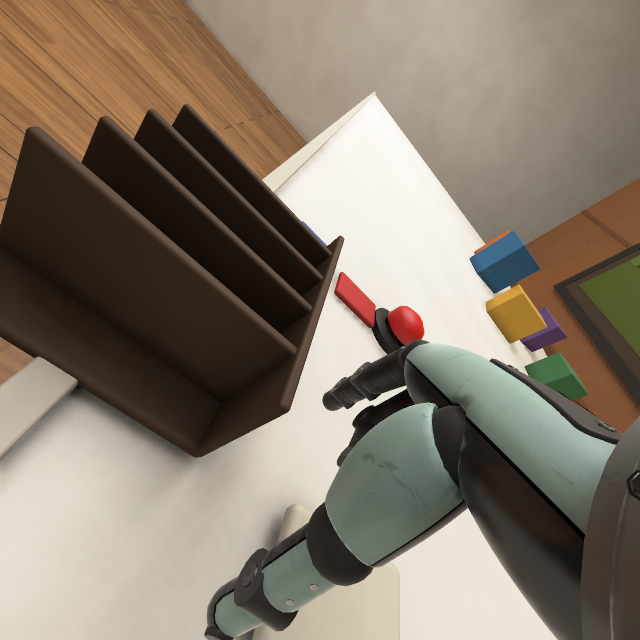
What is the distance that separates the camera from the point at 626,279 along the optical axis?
175.1cm

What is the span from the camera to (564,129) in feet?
10.463

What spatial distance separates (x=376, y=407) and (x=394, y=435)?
7.0 centimetres

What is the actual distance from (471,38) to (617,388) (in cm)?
319.5

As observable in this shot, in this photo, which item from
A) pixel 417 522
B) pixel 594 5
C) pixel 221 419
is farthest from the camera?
pixel 594 5

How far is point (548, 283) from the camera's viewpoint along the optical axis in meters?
2.159

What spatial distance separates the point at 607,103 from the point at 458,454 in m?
4.444

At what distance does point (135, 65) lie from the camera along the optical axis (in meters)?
2.005

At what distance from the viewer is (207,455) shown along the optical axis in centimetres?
18.7

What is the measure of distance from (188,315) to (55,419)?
0.240 feet

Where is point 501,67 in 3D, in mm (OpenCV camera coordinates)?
(1674, -2328, 3008)

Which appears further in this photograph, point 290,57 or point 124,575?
point 290,57

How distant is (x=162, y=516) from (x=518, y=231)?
4.534m

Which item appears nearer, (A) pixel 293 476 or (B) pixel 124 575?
(B) pixel 124 575

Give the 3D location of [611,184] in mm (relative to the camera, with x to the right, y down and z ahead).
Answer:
(3024, -1406, 3384)

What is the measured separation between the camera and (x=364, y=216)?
25.07 inches

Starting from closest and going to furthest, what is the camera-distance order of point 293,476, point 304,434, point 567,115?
point 293,476
point 304,434
point 567,115

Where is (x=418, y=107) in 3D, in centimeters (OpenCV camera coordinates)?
(99.8, -215.2, 330.4)

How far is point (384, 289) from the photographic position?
1.699 ft

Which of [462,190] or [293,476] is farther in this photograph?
[462,190]

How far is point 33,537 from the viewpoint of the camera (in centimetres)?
12.4

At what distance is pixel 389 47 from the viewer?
3072mm

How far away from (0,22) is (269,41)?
2469mm
